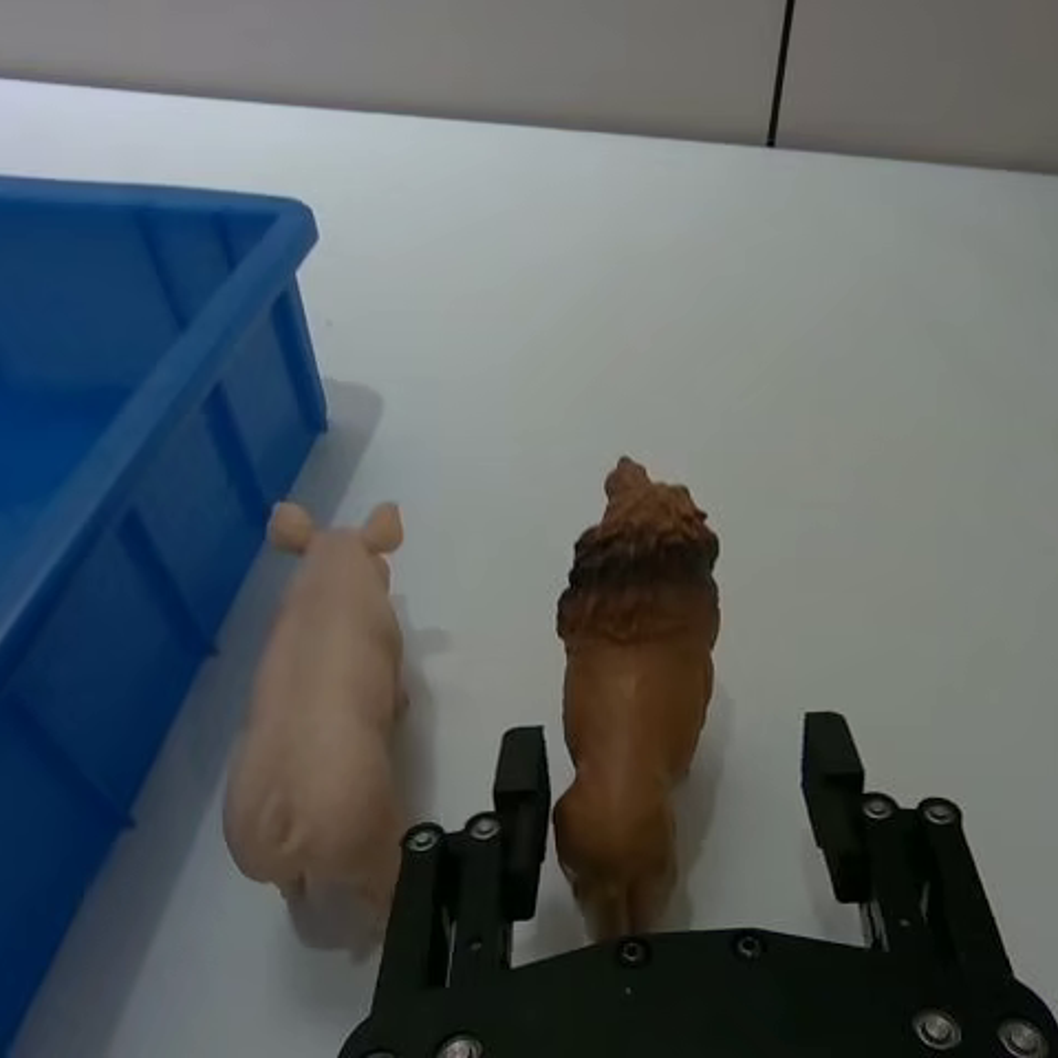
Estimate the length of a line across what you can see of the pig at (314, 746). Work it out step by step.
Actual size ≈ 8.0 cm
Opposite edges: (312, 897), (319, 529)
Size in the image = √((319 − 312)² + (897 − 529)²) = 368 px
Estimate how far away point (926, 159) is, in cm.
48.0
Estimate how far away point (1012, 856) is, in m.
0.202
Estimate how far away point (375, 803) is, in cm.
15.6
